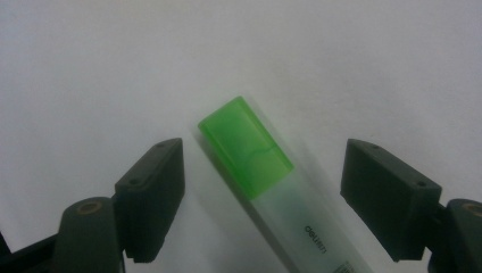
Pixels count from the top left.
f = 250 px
the green cap actual length = 1.5 inches.
the green cap_width = 0.9 inches.
range the green cap seen at [255, 160] to the green highlighter seen at [291, 209] = 1.0 inches.
